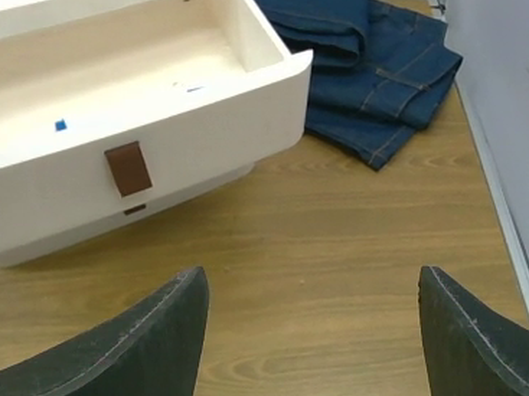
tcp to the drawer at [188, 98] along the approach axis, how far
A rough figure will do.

Approx. 7in.

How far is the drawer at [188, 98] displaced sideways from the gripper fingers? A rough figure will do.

3in left.

